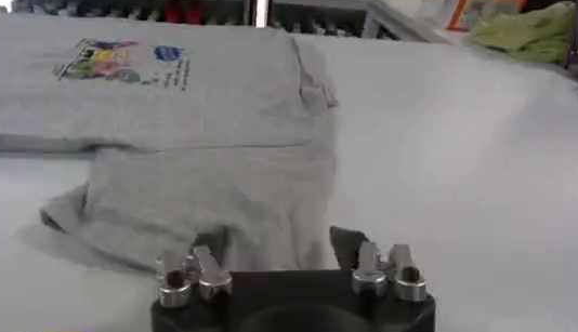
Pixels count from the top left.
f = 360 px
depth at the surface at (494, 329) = 0.203 metres
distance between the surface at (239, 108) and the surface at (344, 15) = 1.340 metres
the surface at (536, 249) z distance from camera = 0.262 metres
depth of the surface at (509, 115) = 0.454 metres
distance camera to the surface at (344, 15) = 1.541 metres
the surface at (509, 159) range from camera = 0.361 metres
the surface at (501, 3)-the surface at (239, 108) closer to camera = the surface at (239, 108)
